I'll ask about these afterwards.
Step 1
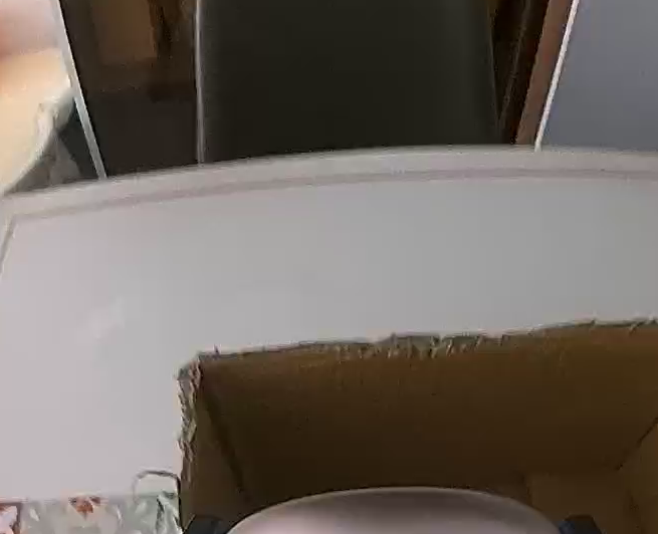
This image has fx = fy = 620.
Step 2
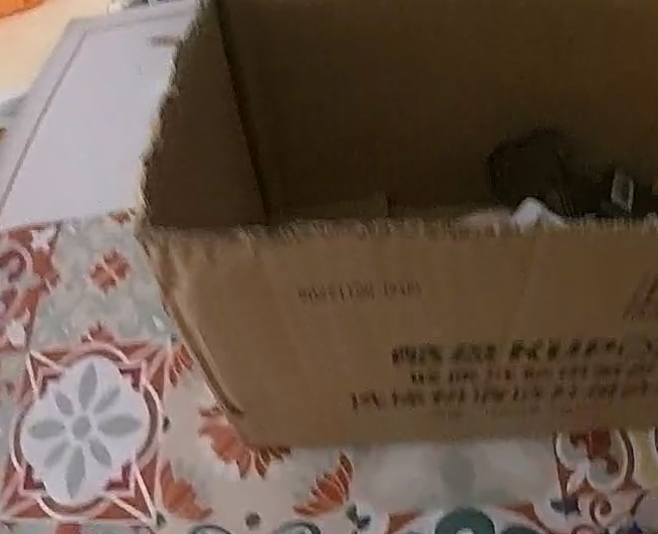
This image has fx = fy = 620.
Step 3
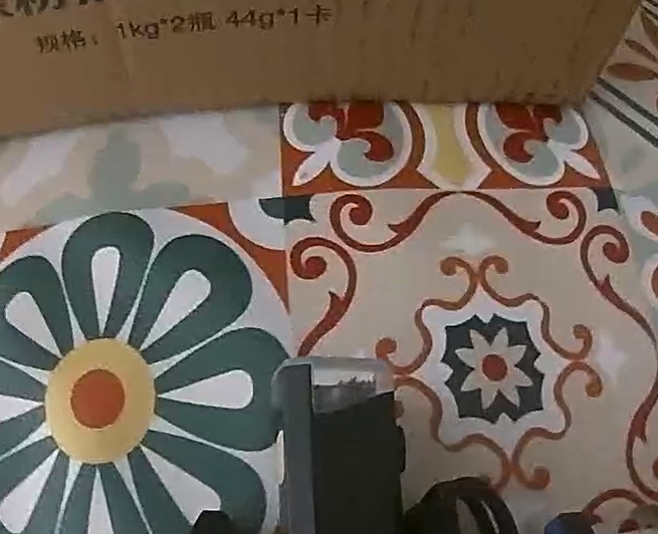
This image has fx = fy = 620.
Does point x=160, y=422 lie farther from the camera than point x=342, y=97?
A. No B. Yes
A. No
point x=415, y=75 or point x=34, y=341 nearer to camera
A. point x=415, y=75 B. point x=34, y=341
B. point x=34, y=341
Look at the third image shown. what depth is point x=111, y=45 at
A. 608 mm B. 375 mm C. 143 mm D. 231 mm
C. 143 mm
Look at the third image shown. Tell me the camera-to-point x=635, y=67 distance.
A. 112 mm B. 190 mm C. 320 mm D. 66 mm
B. 190 mm
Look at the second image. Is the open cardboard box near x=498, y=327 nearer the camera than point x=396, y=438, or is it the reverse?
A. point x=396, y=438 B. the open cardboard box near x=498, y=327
B. the open cardboard box near x=498, y=327
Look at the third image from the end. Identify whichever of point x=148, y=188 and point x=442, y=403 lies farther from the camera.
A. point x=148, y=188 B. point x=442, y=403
A. point x=148, y=188
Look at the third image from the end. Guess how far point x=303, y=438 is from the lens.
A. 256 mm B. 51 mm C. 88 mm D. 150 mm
A. 256 mm
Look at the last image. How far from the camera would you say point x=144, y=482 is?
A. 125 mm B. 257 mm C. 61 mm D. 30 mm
A. 125 mm
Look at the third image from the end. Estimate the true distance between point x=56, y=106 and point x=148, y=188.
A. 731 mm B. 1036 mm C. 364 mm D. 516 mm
A. 731 mm
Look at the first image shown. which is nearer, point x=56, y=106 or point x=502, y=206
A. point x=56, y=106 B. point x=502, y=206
B. point x=502, y=206
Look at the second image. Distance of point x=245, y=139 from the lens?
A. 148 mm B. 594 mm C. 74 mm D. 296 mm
D. 296 mm
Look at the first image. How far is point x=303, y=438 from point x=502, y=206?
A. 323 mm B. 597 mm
A. 323 mm
